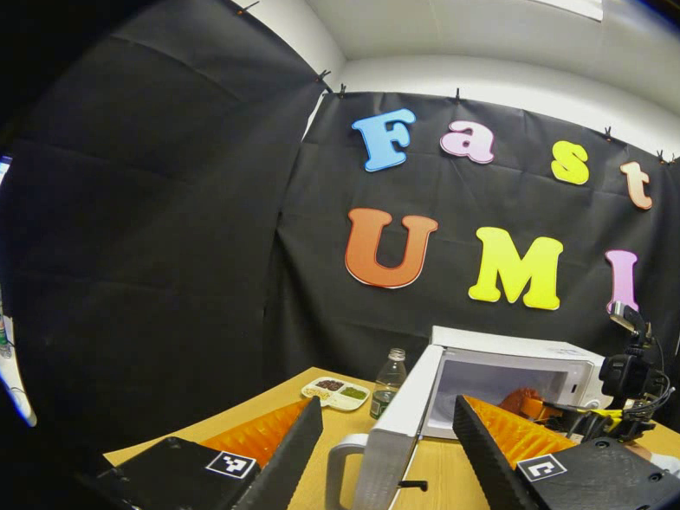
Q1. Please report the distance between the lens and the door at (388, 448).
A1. Its depth is about 13.4 centimeters.

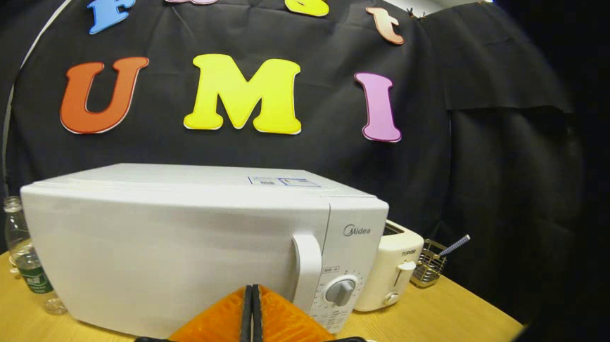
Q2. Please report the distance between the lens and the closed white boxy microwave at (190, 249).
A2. Its depth is about 14.8 centimeters.

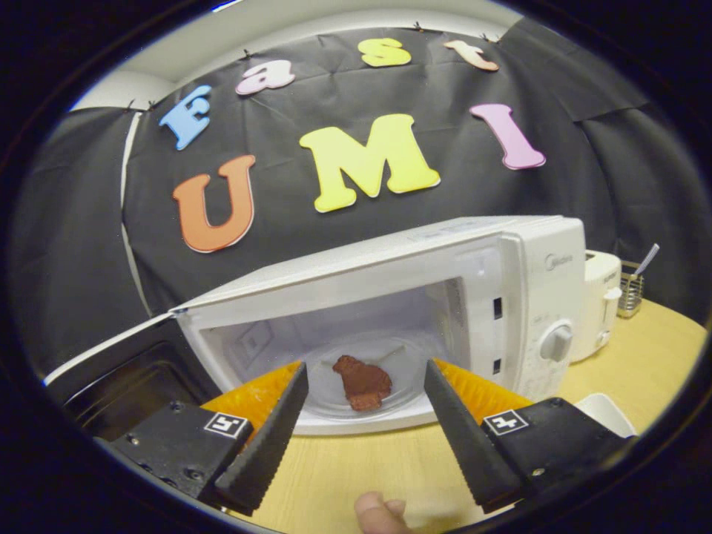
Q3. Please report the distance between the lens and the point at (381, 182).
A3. Its depth is about 60.0 centimeters.

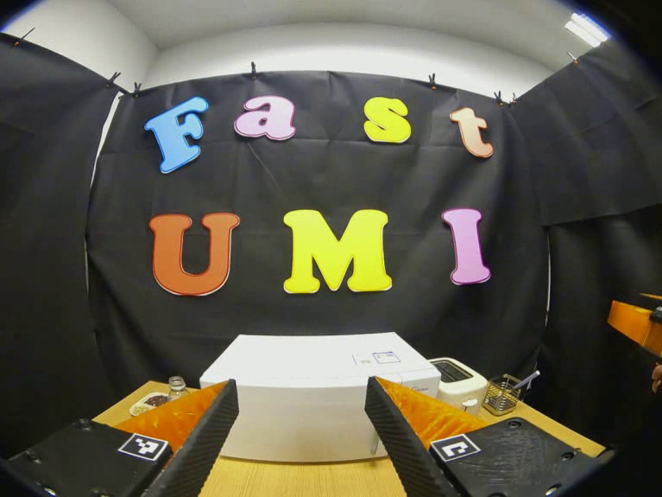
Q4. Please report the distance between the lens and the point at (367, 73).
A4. Its depth is about 99.3 centimeters.

